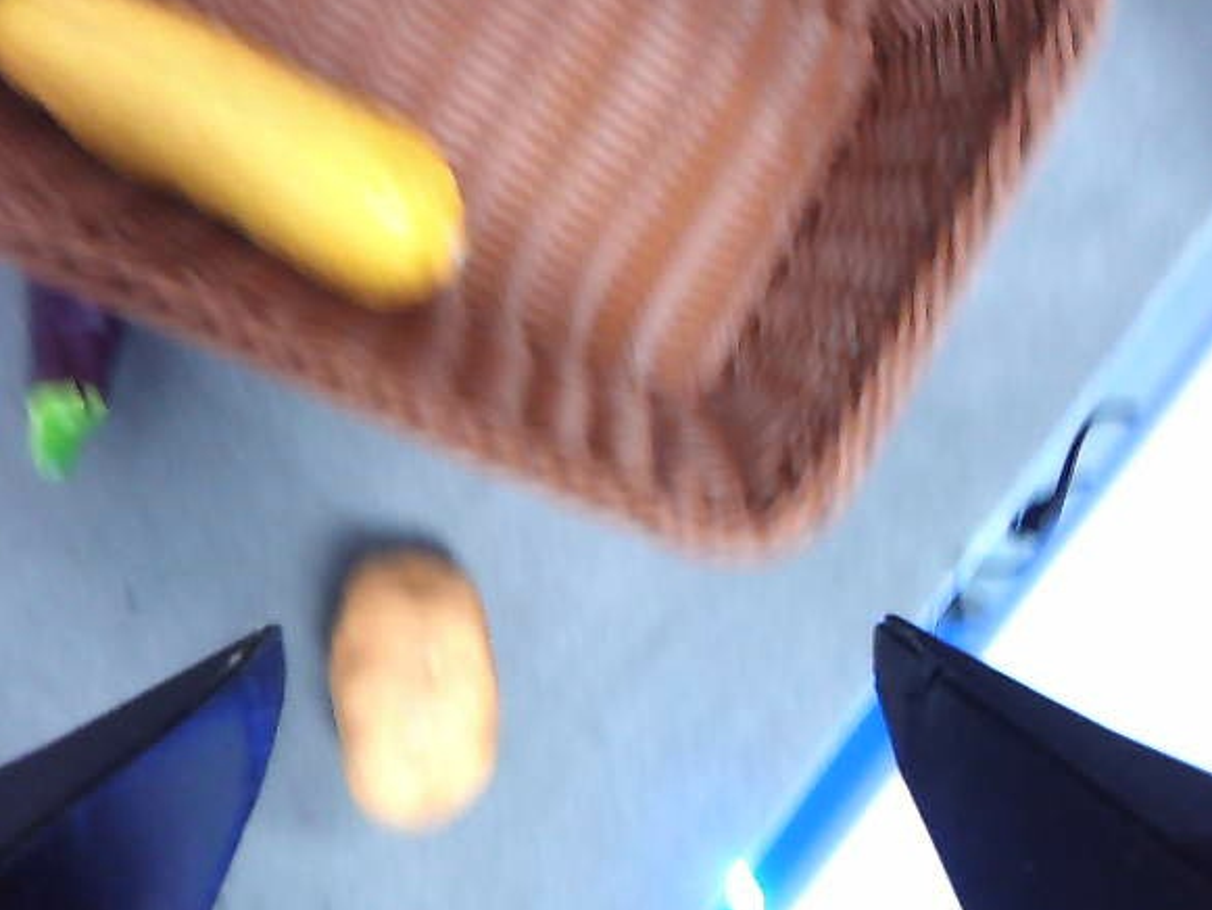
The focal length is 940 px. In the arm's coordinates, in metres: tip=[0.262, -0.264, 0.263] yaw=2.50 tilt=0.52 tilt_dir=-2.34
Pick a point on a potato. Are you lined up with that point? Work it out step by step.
Potato: pixel (411, 683)
Going straight down, the gripper lands at: (537, 626)
Gap right in the picture ≈ -0.042 m
Gap up in the picture ≈ -0.017 m
Picture right, in the arm's axes = (cos(yaw), sin(yaw)) = (cos(2.50), sin(2.50)) = (-0.801, 0.598)
Picture up, in the arm's axes = (-sin(yaw), cos(yaw)) = (-0.598, -0.801)
Move = gap right * picture right + gap up * picture up = -0.042 * (-0.801, 0.598) + (-0.017) * (-0.598, -0.801) = (0.044, -0.011) m
Goal = tip + move = (0.262, -0.264) + (0.044, -0.011) = (0.306, -0.275) m
Length of the move = sqrt(0.044^2 + (-0.011)^2) = 0.045 m
Lined up (within 0.02 m)? 0.045 >= 0.02, so no
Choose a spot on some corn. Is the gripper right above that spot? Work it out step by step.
Corn: pixel (213, 130)
Going straight down, the gripper lands at: (537, 626)
Gap right in the picture ≈ -0.095 m
Gap up in the picture ≈ 0.142 m
Picture right, in the arm's axes = (cos(yaw), sin(yaw)) = (cos(2.50), sin(2.50)) = (-0.801, 0.598)
Picture up, in the arm's axes = (-sin(yaw), cos(yaw)) = (-0.598, -0.801)
Move = gap right * picture right + gap up * picture up = -0.095 * (-0.801, 0.598) + 0.142 * (-0.598, -0.801) = (-0.009, -0.171) m
Goal = tip + move = (0.262, -0.264) + (-0.009, -0.171) = (0.253, -0.435) m
Length of the move = sqrt((-0.009)^2 + (-0.171)^2) = 0.171 m
Lined up (within 0.02 m)? 0.171 >= 0.02, so no
